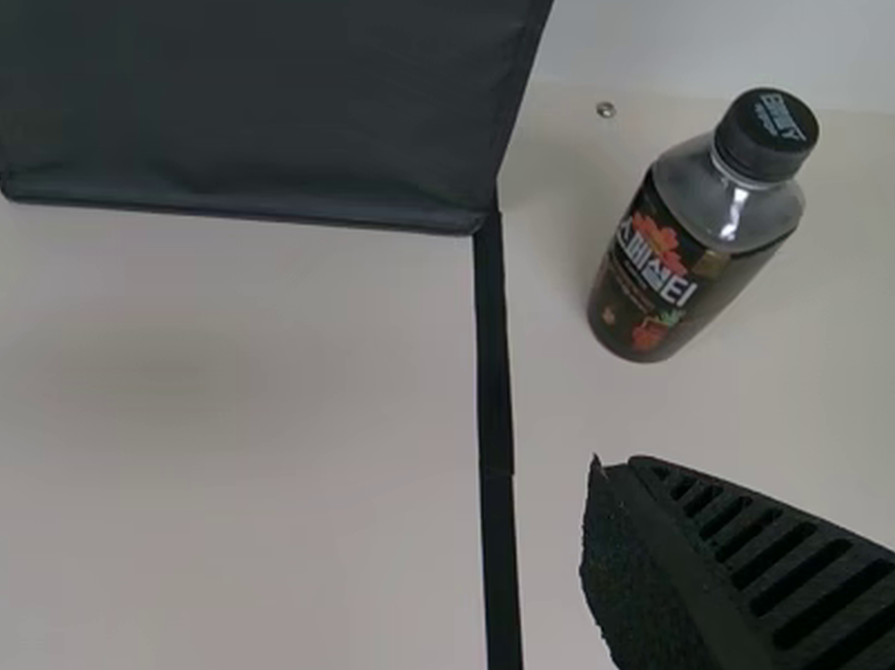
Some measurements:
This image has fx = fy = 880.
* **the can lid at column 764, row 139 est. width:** 3.8 cm
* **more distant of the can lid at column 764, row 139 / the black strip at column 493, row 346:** The black strip
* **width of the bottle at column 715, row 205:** 6.9 cm
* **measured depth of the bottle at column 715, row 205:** 39.5 cm
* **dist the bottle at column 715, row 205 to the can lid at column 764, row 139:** 3.6 cm
